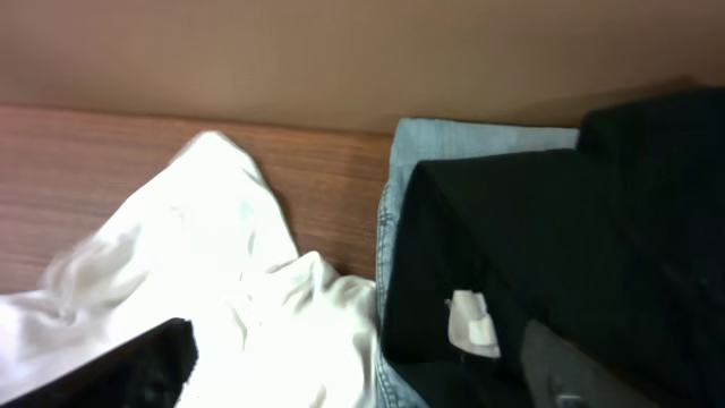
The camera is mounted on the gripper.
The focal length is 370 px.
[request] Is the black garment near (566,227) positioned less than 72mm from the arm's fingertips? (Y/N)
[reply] N.
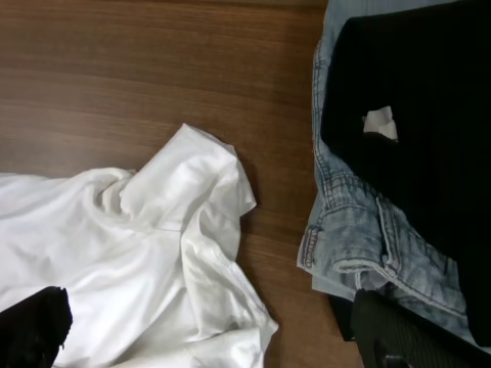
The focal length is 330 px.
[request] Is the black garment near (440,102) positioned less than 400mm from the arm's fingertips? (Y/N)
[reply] Y.
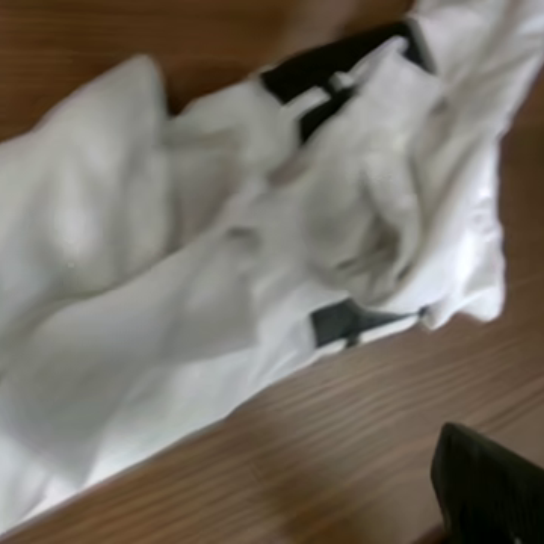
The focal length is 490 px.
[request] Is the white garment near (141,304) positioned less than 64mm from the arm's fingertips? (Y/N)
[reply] N.
